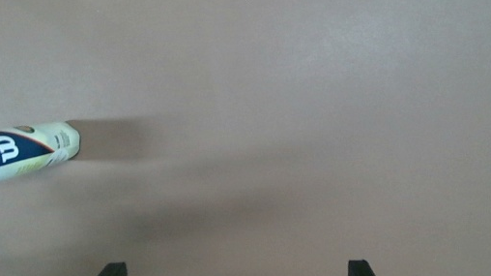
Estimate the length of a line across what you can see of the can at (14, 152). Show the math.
Physical size ≈ 6.9 cm
Edges: (12, 128), (17, 175)
Size in the image = √((17 - 12)² + (175 - 128)²) = 47 px
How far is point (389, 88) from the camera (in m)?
0.620
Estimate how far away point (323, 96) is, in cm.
63.2
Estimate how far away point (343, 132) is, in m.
0.635
